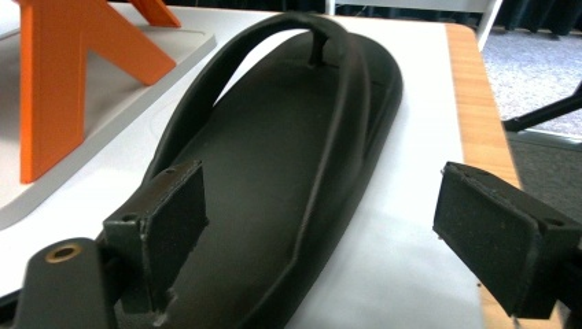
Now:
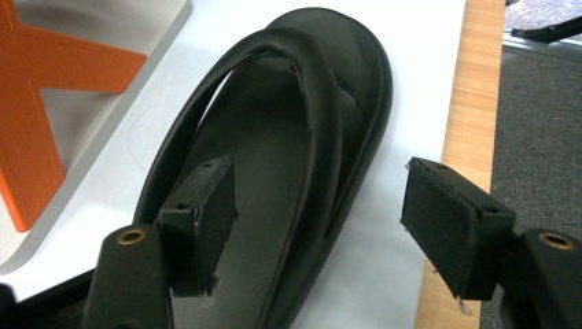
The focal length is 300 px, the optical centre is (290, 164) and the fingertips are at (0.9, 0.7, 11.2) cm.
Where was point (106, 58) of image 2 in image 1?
[145, 47]
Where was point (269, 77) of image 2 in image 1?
[290, 69]
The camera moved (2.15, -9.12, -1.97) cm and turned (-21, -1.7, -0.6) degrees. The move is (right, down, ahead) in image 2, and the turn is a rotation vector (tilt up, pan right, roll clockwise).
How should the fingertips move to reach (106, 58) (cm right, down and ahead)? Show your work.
In image 1: (145, 47)
Lens distortion: small
Without the rotation = (145, 47) rotated by (21, 1.7, 0.6) degrees = (122, -107)
Shift in y = -107 - 58 = -165 px
Pixels from centre = -107 - 164 = -271 px
Depth = (focal length * move down - pixels from centre * move ahead) / shift = (300 * (-9.12) - (-271) * (-1.97)) / (-165) = (-2736 - 533.87) / (-165) = -3269.87 / (-165) = 19.8 cm
Right of the camera: about -12.3 cm
Down from the camera: about -7.1 cm
Offset = (right, down, depth) - fingertips = (-12.3, -7.1, 19.8) - (0.9, 0.7, 11.2) = (-13.2, -7.8, 8.6) cm
Would the fingertips close on that exact spot? no
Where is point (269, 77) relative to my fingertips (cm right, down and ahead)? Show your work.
In image 1: (290, 69)
Lens distortion: small
Without the rotation = (290, 69) rotated by (21, 1.7, 0.6) degrees = (302, -75)
Shift in y = -75 - 77 = -152 px
Pixels from centre = -75 - 164 = -239 px
Depth = (focal length * move down - pixels from centre * move ahead) / shift = (300 * (-9.12) - (-239) * (-1.97)) / (-152) = (-2736 - 470.83) / (-152) = -3206.83 / (-152) = 21.1 cm
Right of the camera = (x - centre x) * depth / focal length = (269 - 290) * 21.1 / 300 = -1.5 cm
Down from the camera = (y - centre y) * depth / focal length = (77 - 164) * 21.1 / 300 = -6.1 cm
Offset = (right, down, depth) - fingertips = (-1.5, -6.1, 21.1) - (0.9, 0.7, 11.2) = (-2.4, -6.8, 9.9) cm
Would the fingertips close on that exact spot? no
